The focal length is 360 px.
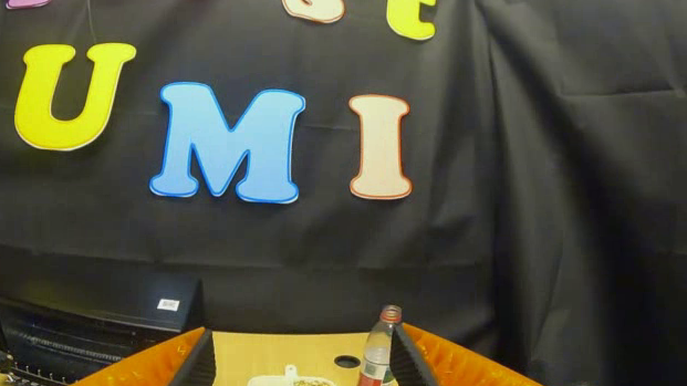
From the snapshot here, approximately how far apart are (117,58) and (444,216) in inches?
37.23

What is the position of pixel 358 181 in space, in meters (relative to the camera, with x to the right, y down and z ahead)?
(0.037, -0.029, 0.840)

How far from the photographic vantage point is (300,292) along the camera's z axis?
0.794m

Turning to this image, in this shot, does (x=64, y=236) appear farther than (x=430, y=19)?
No

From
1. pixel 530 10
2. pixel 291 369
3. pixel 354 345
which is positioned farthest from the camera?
pixel 530 10

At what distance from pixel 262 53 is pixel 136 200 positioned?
49.1 centimetres

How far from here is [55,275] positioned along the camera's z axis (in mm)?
445

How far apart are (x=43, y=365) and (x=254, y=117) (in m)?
0.724

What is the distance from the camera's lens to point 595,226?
72.7 cm

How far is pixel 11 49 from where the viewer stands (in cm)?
54.5

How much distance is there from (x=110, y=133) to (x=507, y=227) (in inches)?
40.89

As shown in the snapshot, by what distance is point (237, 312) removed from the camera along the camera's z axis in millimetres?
744

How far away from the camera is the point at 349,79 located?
85.1cm

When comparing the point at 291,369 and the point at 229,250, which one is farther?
the point at 229,250

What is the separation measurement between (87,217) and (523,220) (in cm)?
107.9

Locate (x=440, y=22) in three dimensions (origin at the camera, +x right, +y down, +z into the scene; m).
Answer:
(0.323, -0.601, 0.980)

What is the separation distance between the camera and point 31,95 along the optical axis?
1.925ft

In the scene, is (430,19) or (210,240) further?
(430,19)

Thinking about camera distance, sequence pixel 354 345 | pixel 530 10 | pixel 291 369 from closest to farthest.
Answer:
pixel 291 369
pixel 354 345
pixel 530 10

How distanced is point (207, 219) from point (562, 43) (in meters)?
1.097

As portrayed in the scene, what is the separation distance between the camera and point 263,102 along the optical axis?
773 mm

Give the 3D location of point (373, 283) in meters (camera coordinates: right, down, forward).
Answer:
(0.077, 0.253, 0.853)

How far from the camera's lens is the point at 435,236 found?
0.915m
